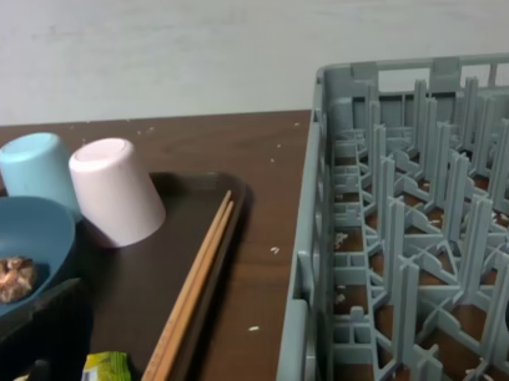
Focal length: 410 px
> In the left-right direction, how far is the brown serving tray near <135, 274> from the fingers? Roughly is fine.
Close to 0.14 meters to the left.
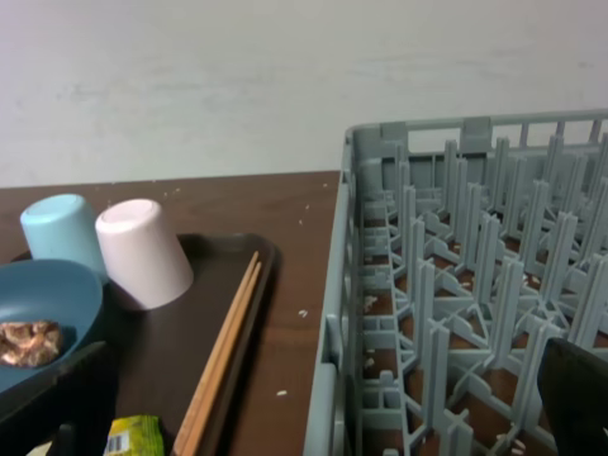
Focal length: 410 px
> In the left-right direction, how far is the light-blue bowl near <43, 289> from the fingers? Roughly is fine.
Close to 0.26 meters to the left.
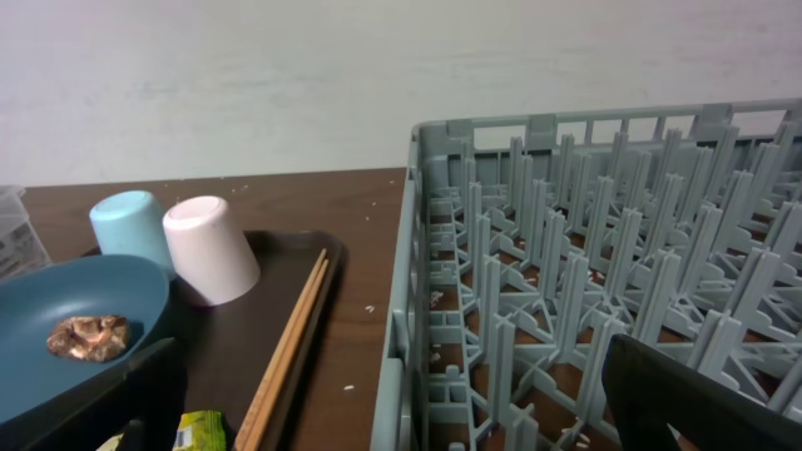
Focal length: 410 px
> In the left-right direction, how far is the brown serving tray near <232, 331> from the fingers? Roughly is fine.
Close to 0.14 meters to the left.
